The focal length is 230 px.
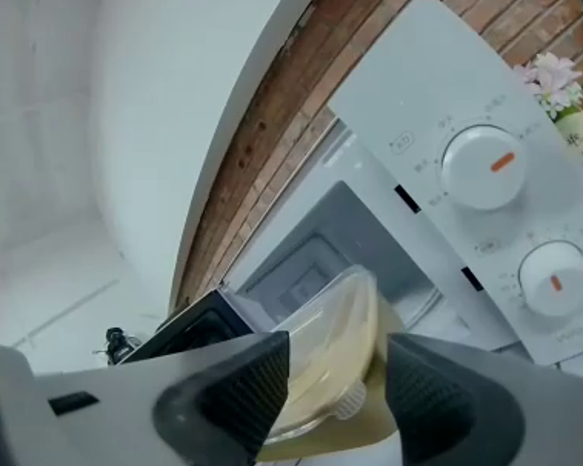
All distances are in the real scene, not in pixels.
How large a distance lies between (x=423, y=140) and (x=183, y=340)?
0.384 m

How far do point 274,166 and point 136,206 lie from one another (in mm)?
1253

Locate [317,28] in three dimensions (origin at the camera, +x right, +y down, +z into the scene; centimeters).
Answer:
(4.9, -55.8, 50.6)

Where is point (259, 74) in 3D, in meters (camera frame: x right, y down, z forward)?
(-0.109, -0.462, 0.609)

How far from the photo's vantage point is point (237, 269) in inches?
13.01

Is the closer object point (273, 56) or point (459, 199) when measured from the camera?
point (459, 199)

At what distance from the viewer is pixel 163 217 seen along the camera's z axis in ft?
4.162

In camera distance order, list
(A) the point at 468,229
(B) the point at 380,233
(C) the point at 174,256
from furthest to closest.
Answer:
(C) the point at 174,256, (B) the point at 380,233, (A) the point at 468,229

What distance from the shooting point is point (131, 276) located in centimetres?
283.6

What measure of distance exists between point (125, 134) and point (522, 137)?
162.6cm

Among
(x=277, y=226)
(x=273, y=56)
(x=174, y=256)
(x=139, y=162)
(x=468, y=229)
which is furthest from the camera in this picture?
(x=174, y=256)

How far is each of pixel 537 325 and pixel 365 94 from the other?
0.181 m

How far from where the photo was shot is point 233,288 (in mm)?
368

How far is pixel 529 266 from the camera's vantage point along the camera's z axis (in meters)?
0.084

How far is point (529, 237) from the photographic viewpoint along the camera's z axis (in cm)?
8.2

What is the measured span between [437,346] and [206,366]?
0.293ft

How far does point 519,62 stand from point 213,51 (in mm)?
781

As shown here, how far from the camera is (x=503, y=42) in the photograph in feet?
0.882

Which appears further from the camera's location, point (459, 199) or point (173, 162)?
point (173, 162)

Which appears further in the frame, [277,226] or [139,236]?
[139,236]

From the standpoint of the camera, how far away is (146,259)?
1949 millimetres

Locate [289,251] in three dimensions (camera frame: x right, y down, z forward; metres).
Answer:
(-0.004, 0.038, 0.479)

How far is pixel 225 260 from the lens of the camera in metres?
1.349
